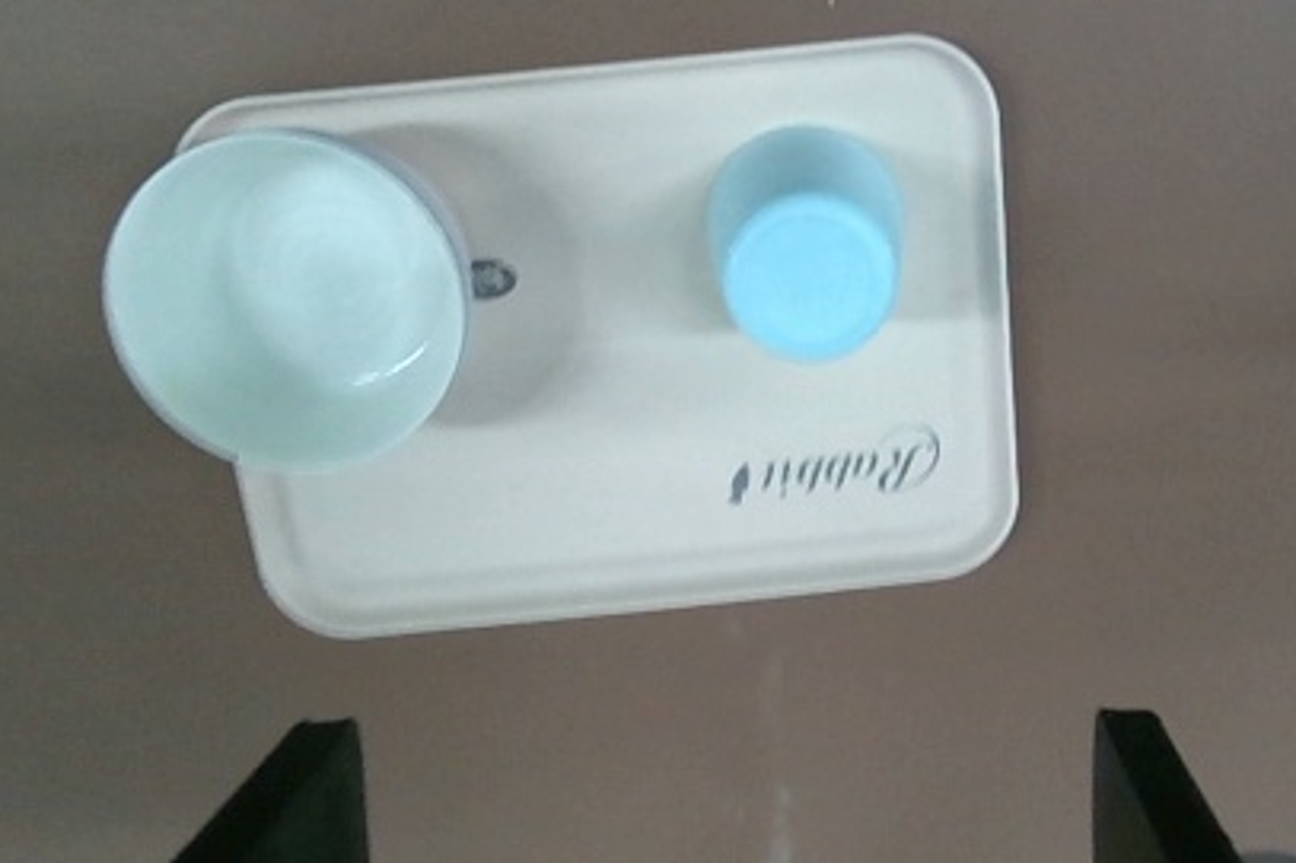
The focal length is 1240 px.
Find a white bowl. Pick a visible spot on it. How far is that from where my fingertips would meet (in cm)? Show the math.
Where the fingertips would meet: at (734, 738), depth: about 16.4 cm
White bowl: at (297, 297), depth: about 45.6 cm
Forward = object depth - fingertip depth = 45.6 - 16.4 = 29.2 cm
Right of the fingertips: about -18.0 cm
Down from the fingertips: about -5.3 cm
Total distance = sqrt(forward^2 + right^2 + down^2) = sqrt(29.2^2 + (-18.0)^2 + (-5.3)^2) = 34.7 cm
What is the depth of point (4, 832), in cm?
52.9
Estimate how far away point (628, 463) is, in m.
0.50
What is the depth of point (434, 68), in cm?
45.4
